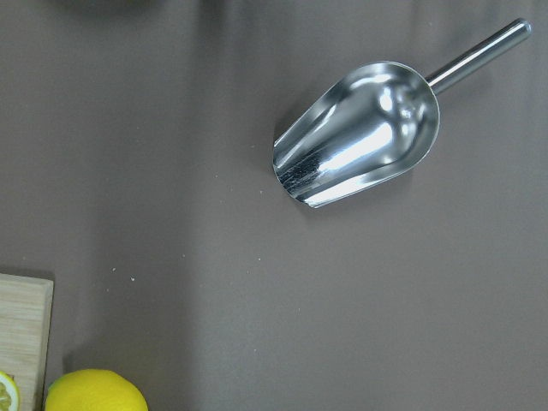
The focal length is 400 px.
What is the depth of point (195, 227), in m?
0.372
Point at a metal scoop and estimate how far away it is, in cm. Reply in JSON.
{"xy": [372, 128], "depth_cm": 34.8}
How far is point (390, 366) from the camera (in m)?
0.391
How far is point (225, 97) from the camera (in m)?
0.369
